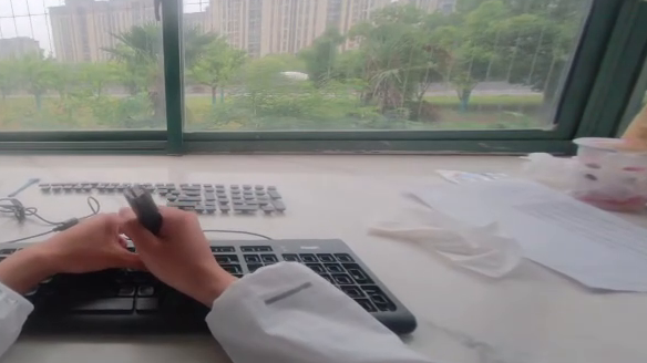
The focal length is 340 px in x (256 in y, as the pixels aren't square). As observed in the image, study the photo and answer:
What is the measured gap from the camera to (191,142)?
860 mm

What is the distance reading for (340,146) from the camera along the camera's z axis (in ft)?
3.33

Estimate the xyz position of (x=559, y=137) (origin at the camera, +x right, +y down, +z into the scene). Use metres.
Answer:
(0.514, -0.154, 1.141)

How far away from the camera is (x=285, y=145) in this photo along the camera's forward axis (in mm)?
971

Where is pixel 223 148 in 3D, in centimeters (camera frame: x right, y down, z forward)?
(-24.3, -10.7, 90.9)

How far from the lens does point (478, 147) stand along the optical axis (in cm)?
111.4

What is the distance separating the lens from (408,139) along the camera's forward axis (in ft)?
3.51

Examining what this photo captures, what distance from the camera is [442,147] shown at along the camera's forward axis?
3.557 ft

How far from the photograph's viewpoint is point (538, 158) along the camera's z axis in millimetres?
892

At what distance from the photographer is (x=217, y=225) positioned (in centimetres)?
51.2

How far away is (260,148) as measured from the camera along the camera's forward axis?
3.101 ft
